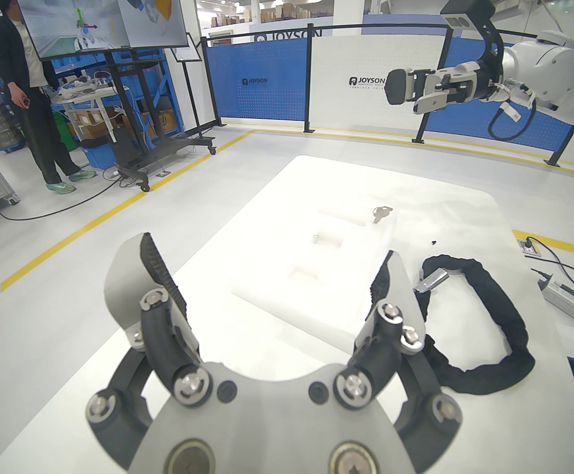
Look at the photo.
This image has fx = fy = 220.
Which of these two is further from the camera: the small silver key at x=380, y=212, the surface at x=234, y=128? The surface at x=234, y=128
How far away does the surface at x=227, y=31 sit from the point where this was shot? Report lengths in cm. 274.7 cm
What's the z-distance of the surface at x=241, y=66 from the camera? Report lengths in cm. 285.8 cm
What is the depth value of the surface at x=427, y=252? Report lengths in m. 0.403 m
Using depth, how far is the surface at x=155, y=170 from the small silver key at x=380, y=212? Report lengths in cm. 246.7 cm
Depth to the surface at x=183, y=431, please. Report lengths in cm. 5.5 cm
